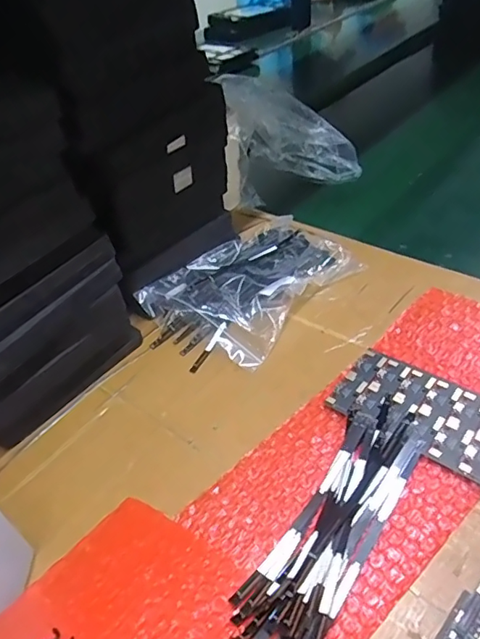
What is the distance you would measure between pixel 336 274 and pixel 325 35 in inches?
68.90

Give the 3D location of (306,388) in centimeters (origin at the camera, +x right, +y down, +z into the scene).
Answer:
(5.8, 6.0, 44.2)

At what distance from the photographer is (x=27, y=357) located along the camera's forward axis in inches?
15.53

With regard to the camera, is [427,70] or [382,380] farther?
[427,70]

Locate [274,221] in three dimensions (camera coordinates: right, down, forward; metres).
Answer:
(0.045, -0.127, 0.654)

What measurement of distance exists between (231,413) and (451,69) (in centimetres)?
146.9

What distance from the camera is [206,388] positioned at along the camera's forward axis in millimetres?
456

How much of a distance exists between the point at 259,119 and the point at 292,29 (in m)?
1.113

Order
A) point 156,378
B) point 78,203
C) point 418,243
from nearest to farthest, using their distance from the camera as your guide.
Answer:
point 78,203 < point 156,378 < point 418,243

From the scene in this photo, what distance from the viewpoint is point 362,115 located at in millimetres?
1876

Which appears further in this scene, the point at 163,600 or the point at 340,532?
the point at 340,532

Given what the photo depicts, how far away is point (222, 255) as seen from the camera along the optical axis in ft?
1.877

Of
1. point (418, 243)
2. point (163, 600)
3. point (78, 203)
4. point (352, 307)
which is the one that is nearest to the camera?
point (163, 600)

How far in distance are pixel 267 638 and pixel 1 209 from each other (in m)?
0.326

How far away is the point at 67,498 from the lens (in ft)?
1.275

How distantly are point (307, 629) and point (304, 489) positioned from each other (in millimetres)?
97

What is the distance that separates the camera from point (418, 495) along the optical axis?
0.360 m

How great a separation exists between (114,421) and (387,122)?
173.1cm

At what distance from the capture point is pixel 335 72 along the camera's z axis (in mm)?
1973

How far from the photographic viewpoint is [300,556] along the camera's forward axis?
0.327 m

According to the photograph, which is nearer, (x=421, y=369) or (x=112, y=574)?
(x=112, y=574)

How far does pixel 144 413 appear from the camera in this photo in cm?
44.4

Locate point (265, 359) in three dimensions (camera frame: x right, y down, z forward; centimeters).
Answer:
(2.4, 3.8, 47.3)
